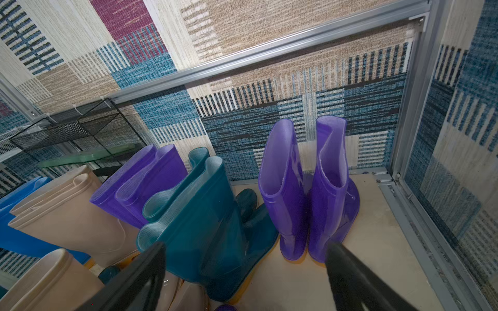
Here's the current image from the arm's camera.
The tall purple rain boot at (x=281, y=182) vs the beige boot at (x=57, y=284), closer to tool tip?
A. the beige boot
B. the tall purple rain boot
B. the tall purple rain boot
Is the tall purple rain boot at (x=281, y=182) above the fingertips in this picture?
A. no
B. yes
B. yes
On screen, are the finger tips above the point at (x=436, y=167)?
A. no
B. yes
A. no
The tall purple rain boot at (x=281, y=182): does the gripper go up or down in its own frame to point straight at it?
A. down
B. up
A. down
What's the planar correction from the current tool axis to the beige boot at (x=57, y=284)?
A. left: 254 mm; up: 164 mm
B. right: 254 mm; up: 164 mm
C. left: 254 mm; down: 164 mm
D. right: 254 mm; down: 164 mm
C. left: 254 mm; down: 164 mm
